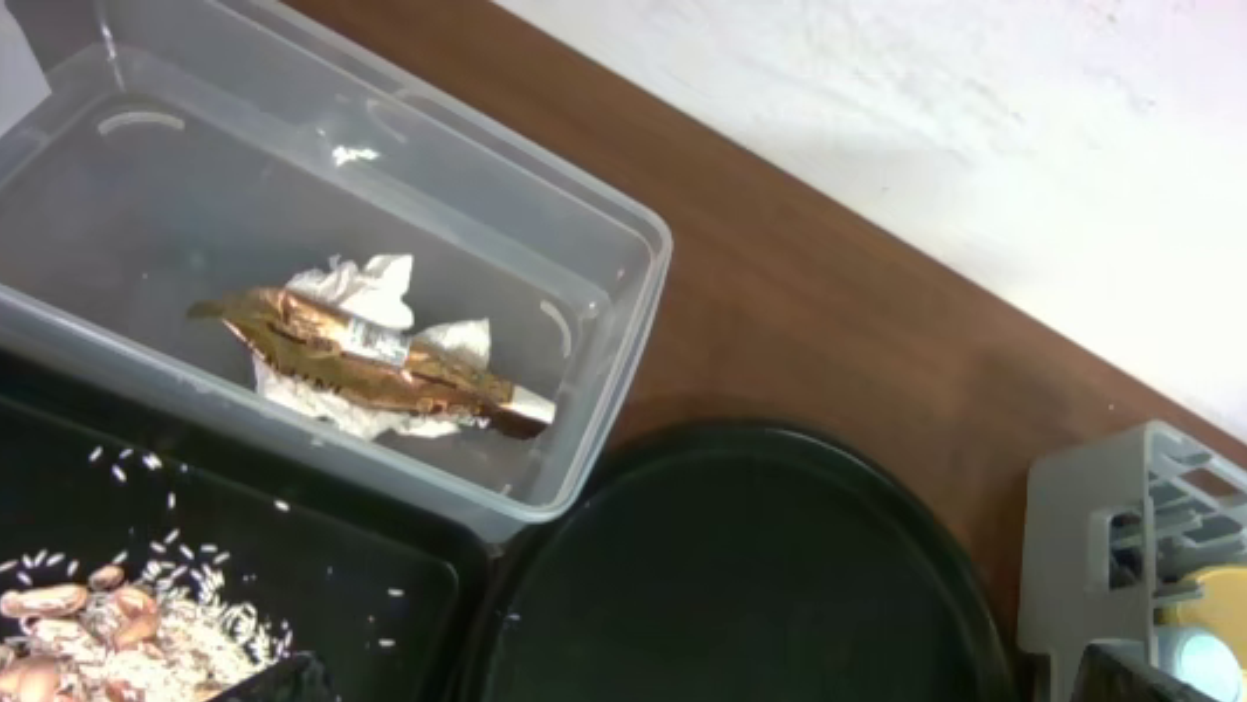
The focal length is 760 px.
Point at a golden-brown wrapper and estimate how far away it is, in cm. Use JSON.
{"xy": [377, 366], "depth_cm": 37.4}
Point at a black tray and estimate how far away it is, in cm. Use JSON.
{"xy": [338, 548], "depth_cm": 37.8}
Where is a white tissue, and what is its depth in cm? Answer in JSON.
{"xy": [363, 291], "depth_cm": 38.1}
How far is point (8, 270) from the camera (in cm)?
36.1
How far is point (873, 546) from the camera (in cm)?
51.8
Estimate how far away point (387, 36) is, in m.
0.51
